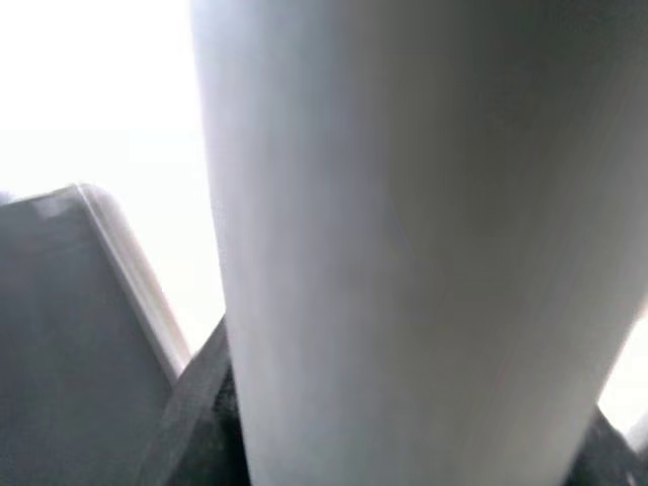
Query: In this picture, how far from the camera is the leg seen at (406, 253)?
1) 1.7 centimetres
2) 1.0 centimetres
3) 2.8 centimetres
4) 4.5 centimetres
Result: 4) 4.5 centimetres
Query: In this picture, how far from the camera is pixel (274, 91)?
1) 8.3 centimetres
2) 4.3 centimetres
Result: 2) 4.3 centimetres
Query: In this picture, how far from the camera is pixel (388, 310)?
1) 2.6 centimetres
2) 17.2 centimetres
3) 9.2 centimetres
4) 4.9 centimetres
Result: 4) 4.9 centimetres
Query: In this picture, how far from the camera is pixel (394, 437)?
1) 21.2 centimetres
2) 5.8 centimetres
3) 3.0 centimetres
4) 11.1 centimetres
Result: 2) 5.8 centimetres
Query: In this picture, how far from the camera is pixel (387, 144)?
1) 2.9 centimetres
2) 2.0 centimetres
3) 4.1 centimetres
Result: 3) 4.1 centimetres
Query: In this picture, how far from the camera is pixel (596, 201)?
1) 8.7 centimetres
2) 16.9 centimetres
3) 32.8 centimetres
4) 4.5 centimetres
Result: 4) 4.5 centimetres
